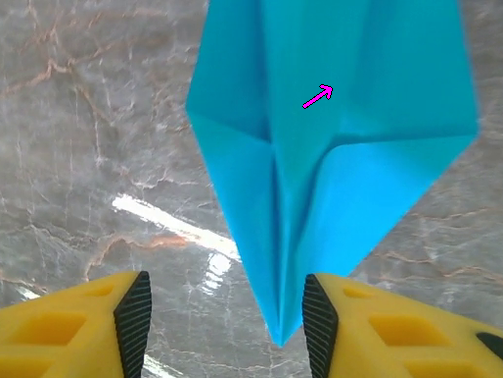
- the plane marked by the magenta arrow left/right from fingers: 4.1 cm to the right
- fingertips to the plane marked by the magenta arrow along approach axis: 7.7 cm
